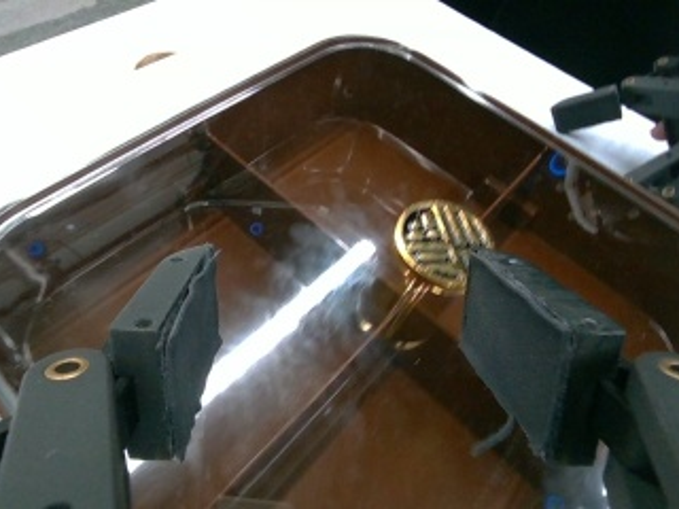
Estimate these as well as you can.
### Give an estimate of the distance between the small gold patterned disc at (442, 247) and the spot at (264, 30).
24.2 cm.

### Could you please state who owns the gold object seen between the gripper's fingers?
The photo does not show who owns the gold object, so I cannot tell.

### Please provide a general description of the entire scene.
Two dark grey gripper fingers reach over a glossy brown container with raised, rounded edges. A round gold object with a dark raised pattern is visible between the fingers, and a bright streak of light reflects off the container. A white surface lies beyond the container, and another dark mechanical part is visible at the upper right.

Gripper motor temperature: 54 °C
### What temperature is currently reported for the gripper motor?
The gripper motor temperature is reported as 54 °C.

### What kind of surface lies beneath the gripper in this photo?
Beneath the gripper is a shiny, brown, see-through container with raised sides.

